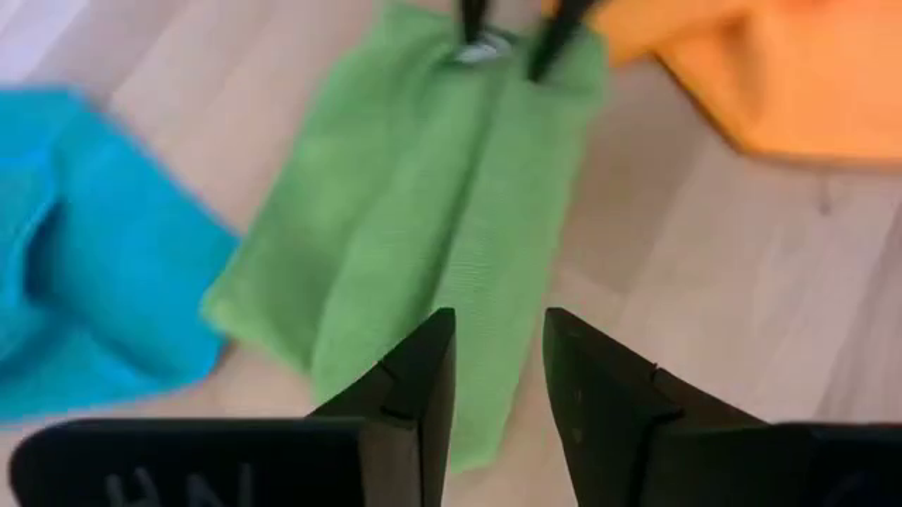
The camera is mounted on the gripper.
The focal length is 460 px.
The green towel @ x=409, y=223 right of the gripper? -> no
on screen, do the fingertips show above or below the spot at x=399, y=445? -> above
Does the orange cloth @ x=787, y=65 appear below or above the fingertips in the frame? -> above
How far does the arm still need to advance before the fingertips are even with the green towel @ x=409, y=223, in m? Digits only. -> 0.109
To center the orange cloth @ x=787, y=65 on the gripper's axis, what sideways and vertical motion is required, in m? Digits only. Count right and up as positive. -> (0.152, 0.069)
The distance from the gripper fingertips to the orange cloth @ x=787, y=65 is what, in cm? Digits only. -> 22.1
